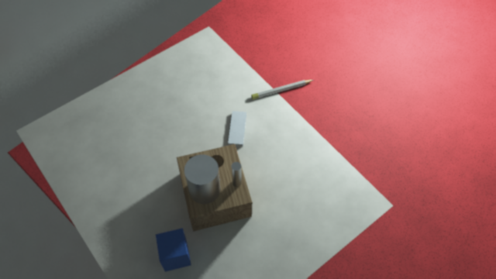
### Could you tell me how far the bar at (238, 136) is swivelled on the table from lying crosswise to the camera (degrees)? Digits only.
85

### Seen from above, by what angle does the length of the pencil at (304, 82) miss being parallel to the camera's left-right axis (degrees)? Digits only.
19

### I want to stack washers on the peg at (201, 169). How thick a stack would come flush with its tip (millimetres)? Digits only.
68

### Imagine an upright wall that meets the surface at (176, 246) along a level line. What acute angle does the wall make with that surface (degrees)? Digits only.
90

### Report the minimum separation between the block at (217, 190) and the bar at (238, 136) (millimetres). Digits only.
30

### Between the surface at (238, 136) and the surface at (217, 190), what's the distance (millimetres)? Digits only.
164

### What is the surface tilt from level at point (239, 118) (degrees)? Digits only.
0

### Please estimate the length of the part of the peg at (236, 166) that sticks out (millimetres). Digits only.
55

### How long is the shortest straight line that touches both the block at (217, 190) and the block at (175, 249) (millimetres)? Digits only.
17

